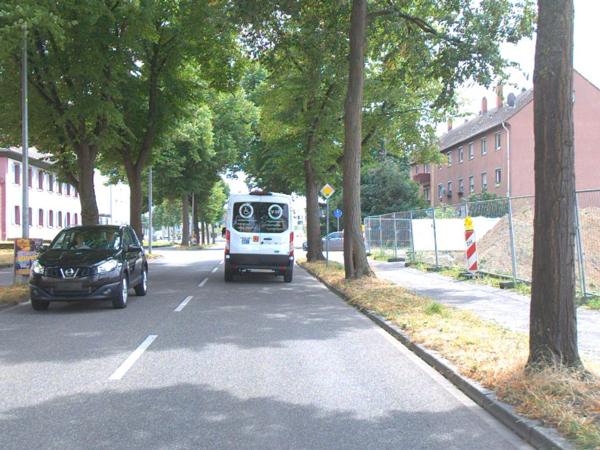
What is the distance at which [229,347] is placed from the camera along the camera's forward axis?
9.20 m

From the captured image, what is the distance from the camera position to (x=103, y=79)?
23917 mm

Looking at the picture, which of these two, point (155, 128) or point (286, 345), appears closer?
point (286, 345)

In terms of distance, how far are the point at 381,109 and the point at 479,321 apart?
22176mm

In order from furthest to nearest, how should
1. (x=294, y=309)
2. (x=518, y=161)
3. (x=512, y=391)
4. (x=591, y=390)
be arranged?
(x=518, y=161)
(x=294, y=309)
(x=512, y=391)
(x=591, y=390)

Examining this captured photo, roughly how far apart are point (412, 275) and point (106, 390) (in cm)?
1600

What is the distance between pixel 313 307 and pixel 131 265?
12.1ft

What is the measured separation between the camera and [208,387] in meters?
6.94

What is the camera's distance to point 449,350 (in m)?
8.43

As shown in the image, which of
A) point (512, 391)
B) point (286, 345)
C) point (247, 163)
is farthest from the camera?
point (247, 163)

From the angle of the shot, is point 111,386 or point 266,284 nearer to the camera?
point 111,386

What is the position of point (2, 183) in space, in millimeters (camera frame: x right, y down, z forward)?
(-21622, -2918, 50963)

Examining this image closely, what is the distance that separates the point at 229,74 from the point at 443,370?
98.8 ft

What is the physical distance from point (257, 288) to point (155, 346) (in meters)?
9.85

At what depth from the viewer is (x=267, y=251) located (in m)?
19.5

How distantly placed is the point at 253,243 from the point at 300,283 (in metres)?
2.03

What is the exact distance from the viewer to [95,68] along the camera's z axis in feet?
80.3

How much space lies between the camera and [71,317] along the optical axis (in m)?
12.5

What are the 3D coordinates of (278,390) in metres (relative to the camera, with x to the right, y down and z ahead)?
(-0.21, 1.53, 6.89)

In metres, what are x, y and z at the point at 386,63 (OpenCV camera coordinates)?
(2.37, -4.24, 19.74)

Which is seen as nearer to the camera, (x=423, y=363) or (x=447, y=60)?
(x=423, y=363)

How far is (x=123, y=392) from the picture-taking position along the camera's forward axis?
6.65 m

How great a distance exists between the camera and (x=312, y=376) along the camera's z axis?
759cm
